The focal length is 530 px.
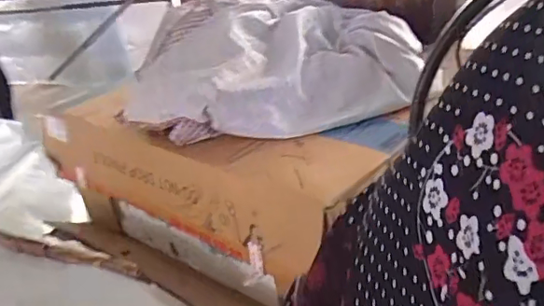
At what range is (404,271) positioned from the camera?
0.724 feet

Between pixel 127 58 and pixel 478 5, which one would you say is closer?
pixel 478 5

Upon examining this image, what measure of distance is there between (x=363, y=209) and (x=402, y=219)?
57 mm

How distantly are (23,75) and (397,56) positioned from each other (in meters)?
2.23

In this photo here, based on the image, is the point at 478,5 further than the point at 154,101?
No

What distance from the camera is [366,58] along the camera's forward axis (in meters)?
0.80

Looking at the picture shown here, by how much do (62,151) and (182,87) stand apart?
0.37 meters

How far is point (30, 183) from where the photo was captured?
1242mm

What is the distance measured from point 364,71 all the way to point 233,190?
0.27 meters

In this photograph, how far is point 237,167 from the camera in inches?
26.90

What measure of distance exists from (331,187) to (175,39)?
430mm

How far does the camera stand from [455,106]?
0.664ft

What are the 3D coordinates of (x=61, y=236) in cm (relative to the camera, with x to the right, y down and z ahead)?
(-38.1, 15.3, 95.7)

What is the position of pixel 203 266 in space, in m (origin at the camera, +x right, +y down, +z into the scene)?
(-0.112, 0.187, 0.856)

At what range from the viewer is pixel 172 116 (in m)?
0.76

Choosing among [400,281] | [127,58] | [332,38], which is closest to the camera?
[400,281]

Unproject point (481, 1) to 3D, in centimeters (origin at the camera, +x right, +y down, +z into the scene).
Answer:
(21.2, -15.1, 55.0)

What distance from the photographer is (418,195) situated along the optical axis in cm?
21.3

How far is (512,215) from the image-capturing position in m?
0.17

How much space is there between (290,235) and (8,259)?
19.82 inches

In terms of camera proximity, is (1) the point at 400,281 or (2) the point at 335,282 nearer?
(1) the point at 400,281

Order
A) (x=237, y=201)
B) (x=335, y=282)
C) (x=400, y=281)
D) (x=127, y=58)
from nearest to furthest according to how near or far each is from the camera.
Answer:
(x=400, y=281), (x=335, y=282), (x=237, y=201), (x=127, y=58)

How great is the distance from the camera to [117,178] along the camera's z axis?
87.9 cm
